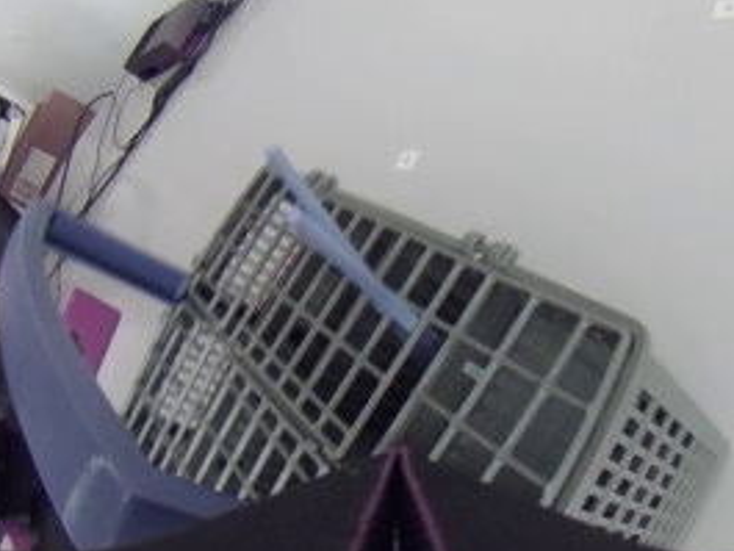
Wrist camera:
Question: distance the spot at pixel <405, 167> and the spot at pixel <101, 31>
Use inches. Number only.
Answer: 52.4

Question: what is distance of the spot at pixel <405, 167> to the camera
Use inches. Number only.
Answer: 16.8

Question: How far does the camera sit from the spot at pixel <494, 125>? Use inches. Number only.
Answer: 15.0

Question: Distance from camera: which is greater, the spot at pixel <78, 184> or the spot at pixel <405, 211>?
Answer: spot at pixel <78, 184>

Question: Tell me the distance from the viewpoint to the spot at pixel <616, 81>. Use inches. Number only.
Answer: 12.8

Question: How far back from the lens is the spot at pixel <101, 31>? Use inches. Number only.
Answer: 55.7

